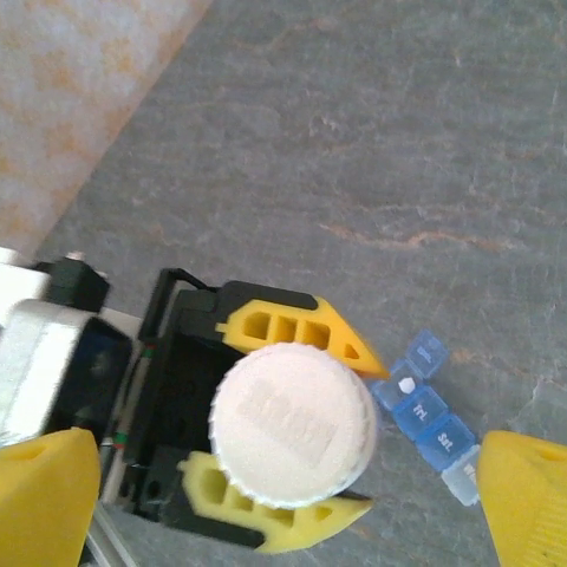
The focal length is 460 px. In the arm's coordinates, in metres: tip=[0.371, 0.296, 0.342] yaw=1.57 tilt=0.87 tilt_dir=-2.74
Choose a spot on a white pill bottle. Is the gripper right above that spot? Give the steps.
White pill bottle: pixel (294, 429)
Going straight down, the gripper lands at: (327, 450)
Error right in the picture ≈ -0.008 m
Error up in the picture ≈ 0.005 m
Picture right, in the arm's axes = (cos(yaw), sin(yaw)) = (cos(1.57), sin(1.57)) = (0.001, 1.000)
Picture up, in the arm's axes = (-sin(yaw), cos(yaw)) = (-1.000, 0.001)
Move = error right × picture right + error up × picture up = -0.008 × (0.001, 1.000) + 0.005 × (-1.000, 0.001) = (-0.005, -0.008) m
New position = tip + move = (0.371, 0.296) + (-0.005, -0.008) = (0.366, 0.288) m
Distance to move = √((-0.005)² + (-0.008)²) = 0.009 m
Lined up (within 0.02 m)? 0.009 < 0.02, so yes
